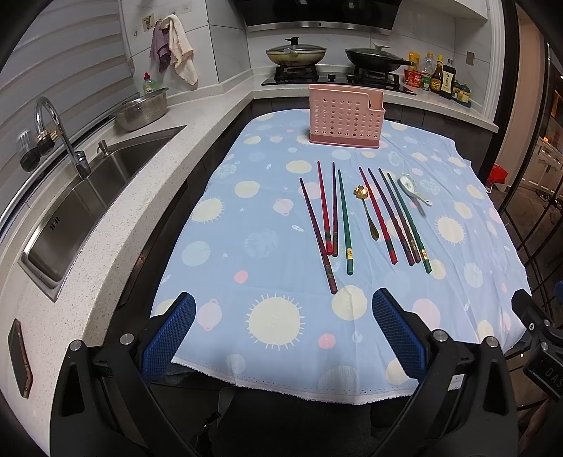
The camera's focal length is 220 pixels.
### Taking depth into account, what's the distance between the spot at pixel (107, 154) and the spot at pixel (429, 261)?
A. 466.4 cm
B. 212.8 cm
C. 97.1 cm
C. 97.1 cm

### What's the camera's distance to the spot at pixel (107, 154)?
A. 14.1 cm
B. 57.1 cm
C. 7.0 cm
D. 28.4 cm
B. 57.1 cm

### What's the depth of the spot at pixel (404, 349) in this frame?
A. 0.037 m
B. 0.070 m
B. 0.070 m

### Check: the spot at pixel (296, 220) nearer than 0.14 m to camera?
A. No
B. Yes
A. No

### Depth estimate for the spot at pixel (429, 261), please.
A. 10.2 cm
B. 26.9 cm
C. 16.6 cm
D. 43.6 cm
B. 26.9 cm

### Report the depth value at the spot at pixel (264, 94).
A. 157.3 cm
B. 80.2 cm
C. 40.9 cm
B. 80.2 cm

